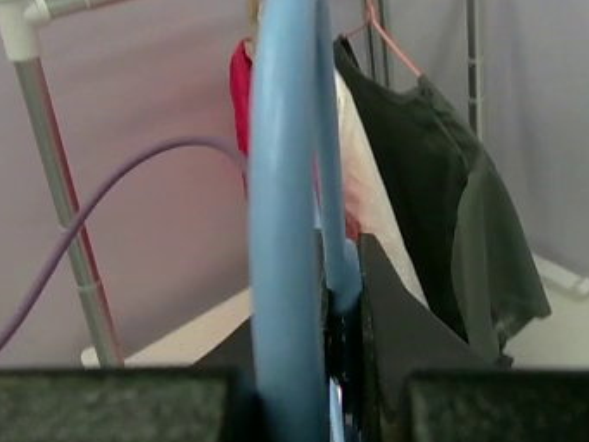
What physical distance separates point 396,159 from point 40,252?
460 millimetres

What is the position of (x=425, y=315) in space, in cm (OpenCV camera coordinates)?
(1.9, 1.3, 9.7)

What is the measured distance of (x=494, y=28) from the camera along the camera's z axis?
83.2 centimetres

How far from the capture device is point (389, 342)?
0.286 ft

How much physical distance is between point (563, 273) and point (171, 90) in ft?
1.89

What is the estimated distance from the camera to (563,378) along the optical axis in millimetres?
33

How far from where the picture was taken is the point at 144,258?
3.101 ft

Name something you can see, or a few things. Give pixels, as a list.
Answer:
- hanger (285, 237)

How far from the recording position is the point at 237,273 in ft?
3.46

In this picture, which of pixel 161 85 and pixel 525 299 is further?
pixel 161 85

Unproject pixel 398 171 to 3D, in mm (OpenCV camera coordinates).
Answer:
(104, -49, 668)

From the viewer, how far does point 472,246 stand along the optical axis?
58.4cm

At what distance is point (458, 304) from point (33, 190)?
1.681 ft

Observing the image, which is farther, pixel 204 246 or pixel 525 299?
pixel 204 246

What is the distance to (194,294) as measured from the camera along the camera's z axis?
40.17 inches

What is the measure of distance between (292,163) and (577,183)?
0.85m

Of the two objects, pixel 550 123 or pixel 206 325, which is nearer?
pixel 550 123

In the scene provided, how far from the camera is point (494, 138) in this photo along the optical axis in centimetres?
92.4
